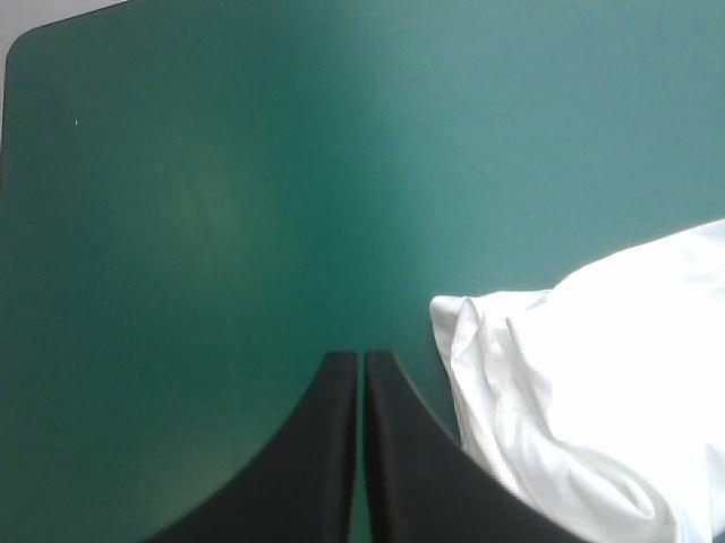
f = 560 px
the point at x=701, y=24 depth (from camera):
42.4 centimetres
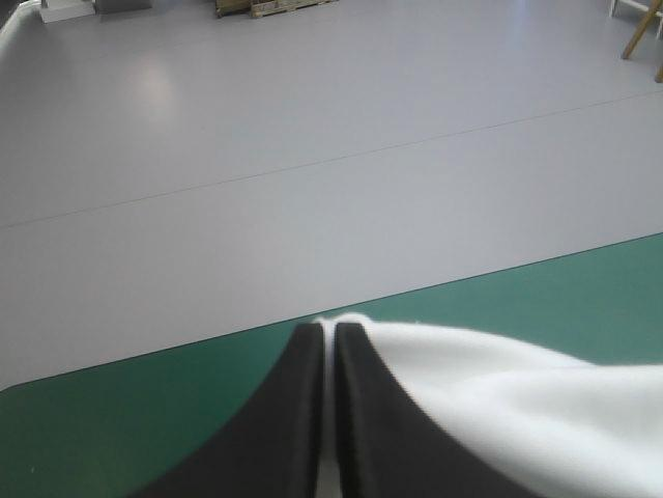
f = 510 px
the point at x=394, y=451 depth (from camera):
6.8 centimetres
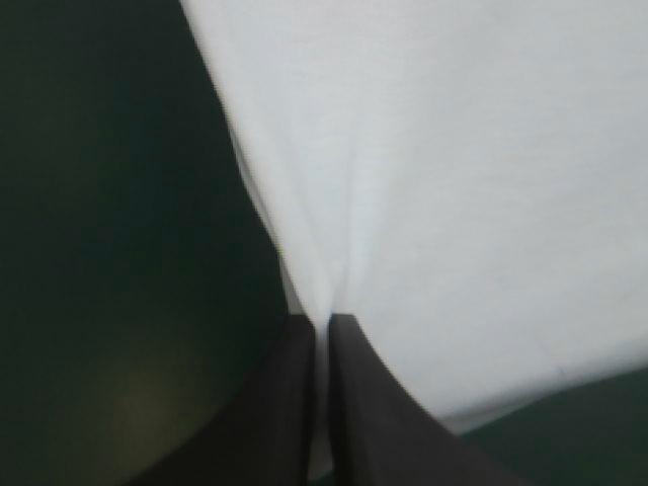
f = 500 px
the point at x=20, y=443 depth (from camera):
20.9 centimetres
